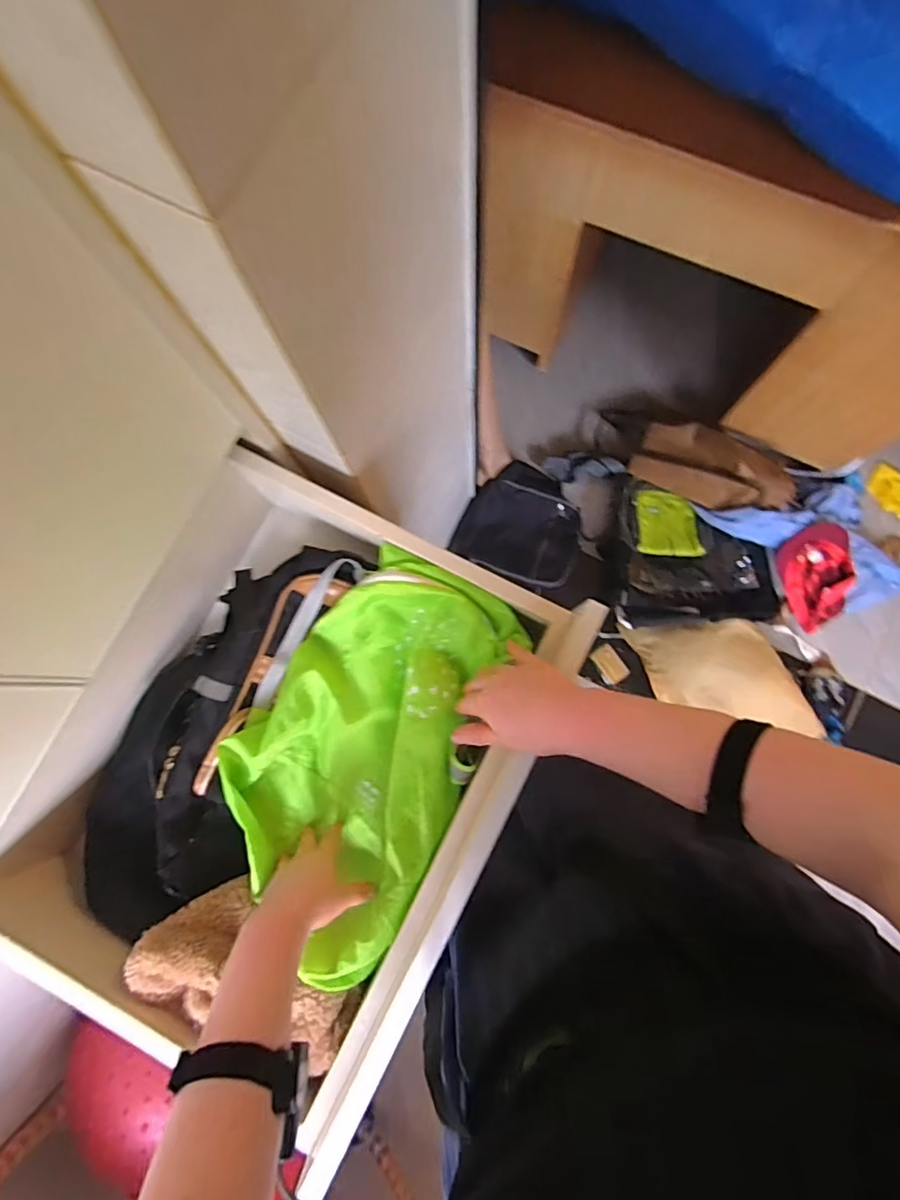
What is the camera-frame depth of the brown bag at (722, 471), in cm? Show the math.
Edges: (642, 437), (793, 503)
Real size across the view ≈ 41.0 cm
Size in pixels = √((793 − 642)² + (503 − 437)²) = 165 px
Focal length ≈ 560 px
Depth = focal length × real size ÷ size in pixels = 560 × 41.0 ÷ 165 = 139.2 cm
